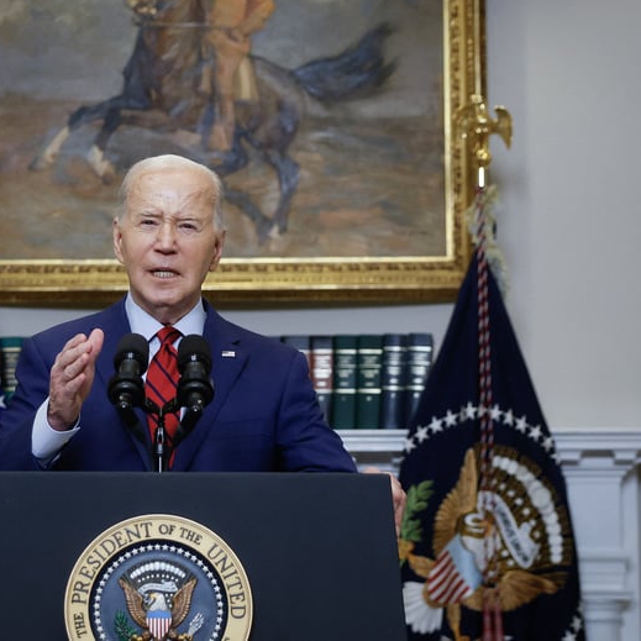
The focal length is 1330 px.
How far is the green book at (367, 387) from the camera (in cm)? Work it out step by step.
Edge pixels: (371, 335), (368, 429)
Physical span parallel to the image plane ≈ 36.5 cm
Span in pixels = √((371 − 368)² + (429 − 335)²) = 94 px
Depth = focal length × physical span / span in pixels = 1330 × 36.5 / 94 = 516.4 cm
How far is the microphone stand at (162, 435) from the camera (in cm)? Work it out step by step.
Edge pixels: (149, 397), (162, 472)
Physical span parallel to the image plane ≈ 13.0 cm
Span in pixels = √((162 − 149)² + (472 − 397)²) = 76 px
Depth = focal length × physical span / span in pixels = 1330 × 13.0 / 76 = 227.5 cm
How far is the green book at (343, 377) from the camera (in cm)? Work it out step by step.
Edge pixels: (345, 335), (342, 429)
Physical span parallel to the image plane ≈ 36.1 cm
Span in pixels = √((345 − 342)² + (429 − 335)²) = 94 px
Depth = focal length × physical span / span in pixels = 1330 × 36.1 / 94 = 510.8 cm
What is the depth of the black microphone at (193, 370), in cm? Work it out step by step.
Edge pixels: (194, 334), (196, 413)
Physical span parallel to the image plane ≈ 13.5 cm
Span in pixels = √((196 − 194)² + (413 − 334)²) = 79 px
Depth = focal length × physical span / span in pixels = 1330 × 13.5 / 79 = 227.3 cm
